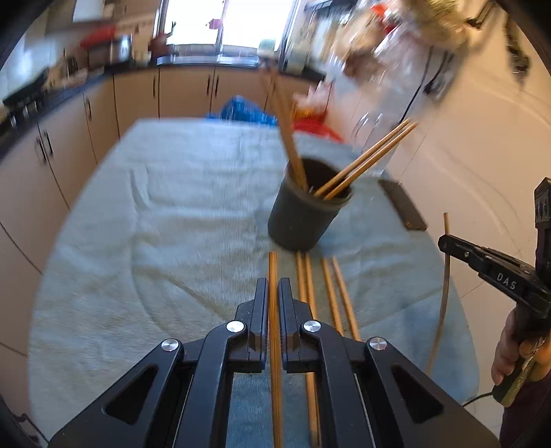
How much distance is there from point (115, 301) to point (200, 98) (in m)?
1.375

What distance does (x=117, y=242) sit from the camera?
21.9 centimetres

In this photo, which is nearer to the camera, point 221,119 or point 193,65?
point 221,119

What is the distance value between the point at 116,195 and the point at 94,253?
0.362 feet

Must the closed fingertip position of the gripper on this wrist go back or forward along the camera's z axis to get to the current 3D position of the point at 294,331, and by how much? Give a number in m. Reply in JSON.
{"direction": "back", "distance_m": 0.058}

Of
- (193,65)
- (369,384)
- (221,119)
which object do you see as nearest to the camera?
(369,384)

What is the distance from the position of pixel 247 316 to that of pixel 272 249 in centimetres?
19.1

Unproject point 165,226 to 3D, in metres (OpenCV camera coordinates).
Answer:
(-0.143, -0.003, 0.255)

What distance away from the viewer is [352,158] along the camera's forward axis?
53.0 cm

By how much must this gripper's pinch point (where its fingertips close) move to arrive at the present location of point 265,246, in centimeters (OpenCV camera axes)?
(-1.1, -1.3, 14.5)

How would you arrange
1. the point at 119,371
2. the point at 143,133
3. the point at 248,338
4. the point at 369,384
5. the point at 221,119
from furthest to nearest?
1. the point at 221,119
2. the point at 143,133
3. the point at 119,371
4. the point at 248,338
5. the point at 369,384

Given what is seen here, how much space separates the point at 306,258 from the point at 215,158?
252 mm

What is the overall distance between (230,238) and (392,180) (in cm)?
46.3

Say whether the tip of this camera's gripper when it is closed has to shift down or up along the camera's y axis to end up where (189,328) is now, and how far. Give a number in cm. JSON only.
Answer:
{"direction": "down", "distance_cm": 6.5}

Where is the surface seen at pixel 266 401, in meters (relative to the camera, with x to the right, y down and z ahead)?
(-0.007, 0.165, 0.153)

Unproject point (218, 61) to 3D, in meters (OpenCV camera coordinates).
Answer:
(-0.347, -1.065, 0.993)

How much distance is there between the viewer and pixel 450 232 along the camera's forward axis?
0.434 meters

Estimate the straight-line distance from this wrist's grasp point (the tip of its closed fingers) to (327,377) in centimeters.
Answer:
8.4

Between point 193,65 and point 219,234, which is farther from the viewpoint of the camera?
point 193,65

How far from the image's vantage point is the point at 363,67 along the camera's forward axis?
2.327ft

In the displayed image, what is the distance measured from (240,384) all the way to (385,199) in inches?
17.84

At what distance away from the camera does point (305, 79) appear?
3.714 feet

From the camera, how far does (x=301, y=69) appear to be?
1.338 m

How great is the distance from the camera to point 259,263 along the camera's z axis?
0.257 meters

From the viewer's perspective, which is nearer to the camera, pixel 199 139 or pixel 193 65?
pixel 199 139

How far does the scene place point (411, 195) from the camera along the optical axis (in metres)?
0.588

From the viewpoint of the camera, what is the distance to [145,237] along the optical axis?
0.775ft
